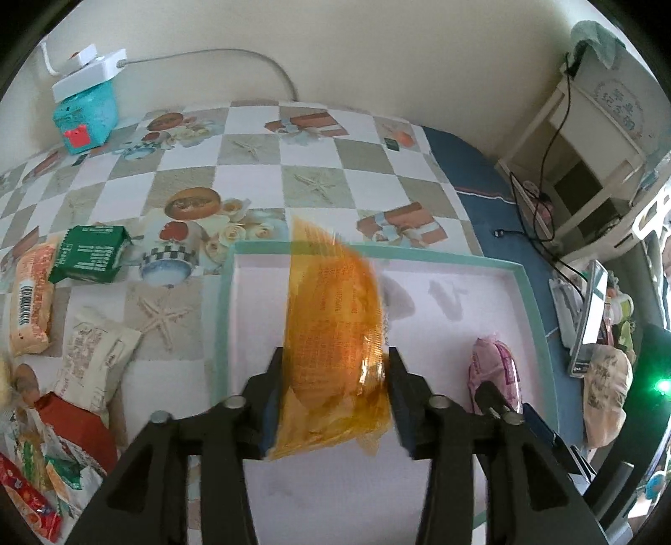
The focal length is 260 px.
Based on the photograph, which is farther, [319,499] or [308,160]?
[308,160]

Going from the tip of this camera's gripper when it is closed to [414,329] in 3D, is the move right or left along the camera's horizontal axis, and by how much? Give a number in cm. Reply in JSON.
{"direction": "right", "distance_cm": 6.4}

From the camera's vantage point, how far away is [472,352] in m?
0.204

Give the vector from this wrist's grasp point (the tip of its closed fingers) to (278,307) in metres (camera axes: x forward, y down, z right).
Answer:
(0.043, -0.022, -0.038)

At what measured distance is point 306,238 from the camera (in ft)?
0.378

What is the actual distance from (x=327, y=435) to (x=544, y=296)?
365 mm

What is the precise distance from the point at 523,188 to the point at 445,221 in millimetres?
369

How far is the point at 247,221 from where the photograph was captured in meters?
0.200

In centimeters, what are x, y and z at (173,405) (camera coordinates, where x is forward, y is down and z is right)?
(13.1, 7.6, -10.4)

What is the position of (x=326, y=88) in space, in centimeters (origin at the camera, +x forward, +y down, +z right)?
(29.5, -29.4, -1.1)

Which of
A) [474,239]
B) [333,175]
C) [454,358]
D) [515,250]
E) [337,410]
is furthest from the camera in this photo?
[515,250]

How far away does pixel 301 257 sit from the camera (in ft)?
0.371

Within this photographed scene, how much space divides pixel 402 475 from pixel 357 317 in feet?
0.451

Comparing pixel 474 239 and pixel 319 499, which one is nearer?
pixel 319 499

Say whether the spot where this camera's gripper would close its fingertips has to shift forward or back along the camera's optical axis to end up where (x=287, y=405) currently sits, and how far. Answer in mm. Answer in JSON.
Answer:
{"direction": "back", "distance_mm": 39}

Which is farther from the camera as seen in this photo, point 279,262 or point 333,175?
point 333,175

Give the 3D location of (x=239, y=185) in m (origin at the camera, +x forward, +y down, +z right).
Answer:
(0.214, -0.095, -0.088)

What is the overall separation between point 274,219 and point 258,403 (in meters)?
0.164

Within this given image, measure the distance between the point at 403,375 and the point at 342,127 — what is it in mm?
317

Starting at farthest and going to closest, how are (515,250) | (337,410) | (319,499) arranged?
(515,250) > (319,499) > (337,410)

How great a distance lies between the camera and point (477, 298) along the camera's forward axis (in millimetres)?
232

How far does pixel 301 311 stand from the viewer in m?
0.104

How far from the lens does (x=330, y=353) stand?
0.315 feet

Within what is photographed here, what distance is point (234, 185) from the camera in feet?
0.698

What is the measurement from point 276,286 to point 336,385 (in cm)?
10.2

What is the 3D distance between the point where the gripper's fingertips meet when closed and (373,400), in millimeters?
40

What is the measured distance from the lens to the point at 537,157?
419mm
